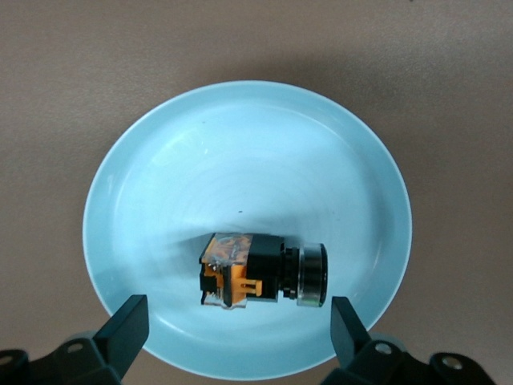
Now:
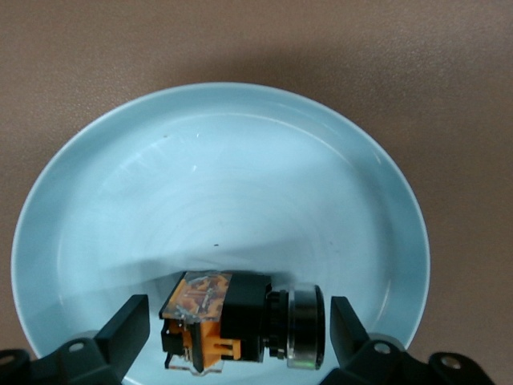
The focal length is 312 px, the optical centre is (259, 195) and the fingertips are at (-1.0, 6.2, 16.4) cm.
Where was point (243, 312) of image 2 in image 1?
[264, 260]
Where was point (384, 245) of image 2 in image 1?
[376, 215]
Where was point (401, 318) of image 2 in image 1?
[388, 275]
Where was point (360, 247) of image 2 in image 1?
[357, 216]
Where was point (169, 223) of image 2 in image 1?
[203, 193]
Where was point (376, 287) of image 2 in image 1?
[369, 249]
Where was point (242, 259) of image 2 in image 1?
[261, 224]
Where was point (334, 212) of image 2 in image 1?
[337, 187]
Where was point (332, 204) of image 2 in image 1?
[335, 181]
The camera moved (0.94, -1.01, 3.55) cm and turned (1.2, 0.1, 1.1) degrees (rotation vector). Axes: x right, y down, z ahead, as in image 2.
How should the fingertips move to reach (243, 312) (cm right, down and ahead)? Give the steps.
In image 1: (264, 260)
Lens distortion: small
With the camera's turn undone = (264, 260) rotated by (-1.2, -0.1, -1.1) degrees = (265, 267)
Parallax in y = 267 - 312 = -45 px
Pixels from centre = 267 - 195 = 72 px
Depth = (focal length · move down - pixels from centre · move ahead) / parallax = (312 · (-1.01) - 72 · 3.55) / (-45) = (-315.12 - 255.6) / (-45) = -570.72 / (-45) = 12.7 cm
Right of the camera = (x - centre x) · depth / focal length = (243 - 259) · 12.7 / 312 = -0.7 cm
Down from the camera = (y - centre y) · depth / focal length = (312 - 195) · 12.7 / 312 = 4.8 cm
From the fingertips = (right, down, depth) - fingertips = (-0.7, 4.8, 12.7) - (-1.0, 6.2, 16.4) = (0.3, -1.4, -3.7) cm
Is that point where the fingertips would close? maybe
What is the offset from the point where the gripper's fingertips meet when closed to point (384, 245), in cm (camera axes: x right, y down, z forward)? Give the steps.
In image 1: (376, 215)
Lens distortion: small
With the camera's turn undone = (376, 215) rotated by (-1.2, -0.1, -1.1) degrees = (376, 219)
Parallax in y = 219 - 245 = -26 px
Pixels from centre = 219 - 195 = 24 px
Depth = (focal length · move down - pixels from centre · move ahead) / parallax = (312 · (-1.01) - 24 · 3.55) / (-26) = (-315.12 - 85.2) / (-26) = -400.32 / (-26) = 15.4 cm
Right of the camera = (x - centre x) · depth / focal length = (384 - 259) · 15.4 / 312 = 6.2 cm
Down from the camera = (y - centre y) · depth / focal length = (245 - 195) · 15.4 / 312 = 2.5 cm
From the fingertips = (right, down, depth) - fingertips = (6.2, 2.5, 15.4) - (-1.0, 6.2, 16.4) = (7.2, -3.7, -1.0) cm
Is that point where the fingertips would close? no
